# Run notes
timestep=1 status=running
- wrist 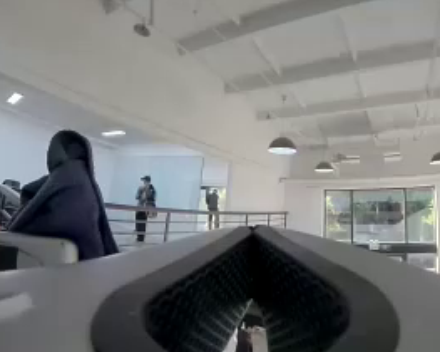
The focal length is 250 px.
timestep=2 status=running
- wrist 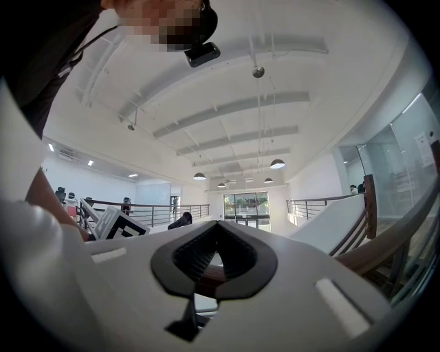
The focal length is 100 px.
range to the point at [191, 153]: 3.65 m
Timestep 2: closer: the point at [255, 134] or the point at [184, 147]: the point at [255, 134]
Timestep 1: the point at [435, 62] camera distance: 2.34 m
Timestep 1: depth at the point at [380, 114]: 3.93 m
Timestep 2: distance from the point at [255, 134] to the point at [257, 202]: 3.87 m
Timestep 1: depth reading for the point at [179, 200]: 5.04 m
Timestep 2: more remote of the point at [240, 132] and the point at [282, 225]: the point at [282, 225]
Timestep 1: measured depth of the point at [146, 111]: 2.99 m
